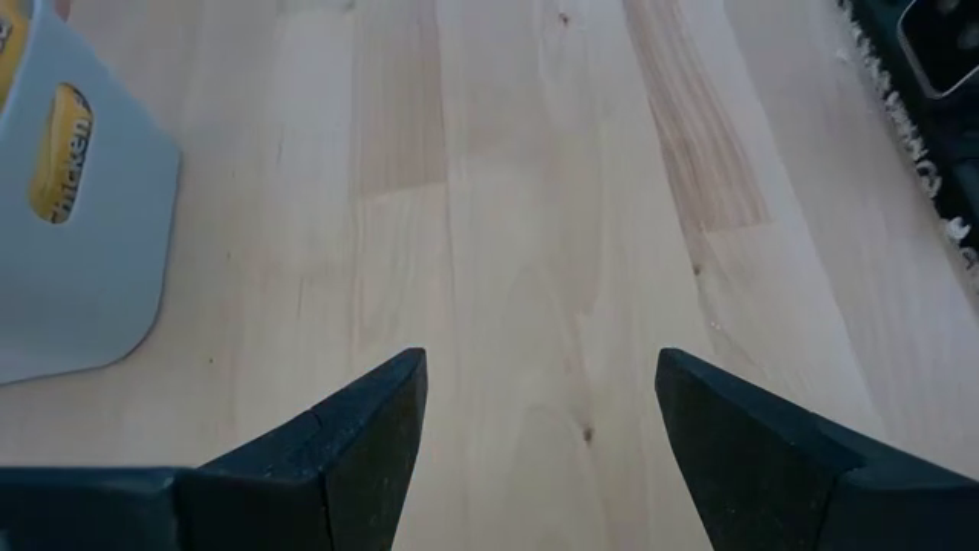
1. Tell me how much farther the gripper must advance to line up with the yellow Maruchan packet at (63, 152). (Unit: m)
about 0.087 meters
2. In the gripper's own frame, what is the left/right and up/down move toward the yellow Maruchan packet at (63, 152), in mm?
left: 167 millimeters, then up: 39 millimeters
